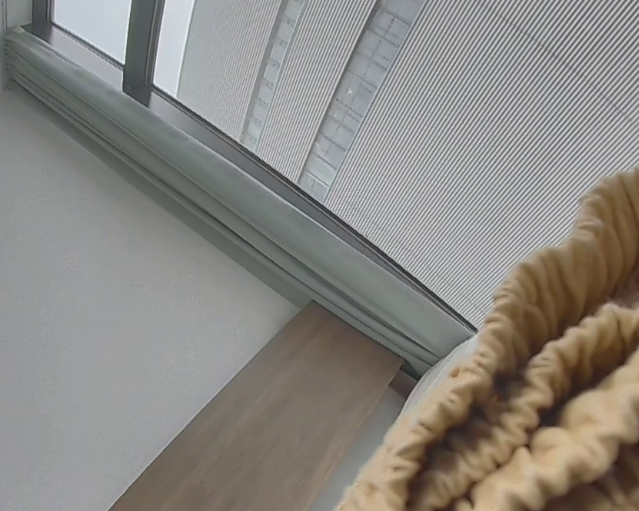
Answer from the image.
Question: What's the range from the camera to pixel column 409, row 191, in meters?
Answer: The depth is 1.161 meters.

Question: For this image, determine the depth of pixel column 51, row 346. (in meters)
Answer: Pixel column 51, row 346 sits about 1.060 meters away.

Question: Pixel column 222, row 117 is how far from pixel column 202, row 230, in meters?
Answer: I'd say 0.411 meters.

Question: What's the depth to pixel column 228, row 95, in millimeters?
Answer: 1390 millimeters, roughly.

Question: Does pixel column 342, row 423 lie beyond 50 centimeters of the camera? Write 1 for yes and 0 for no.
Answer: 1

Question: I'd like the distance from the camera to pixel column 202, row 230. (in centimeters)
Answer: The depth is 149.0 centimeters.

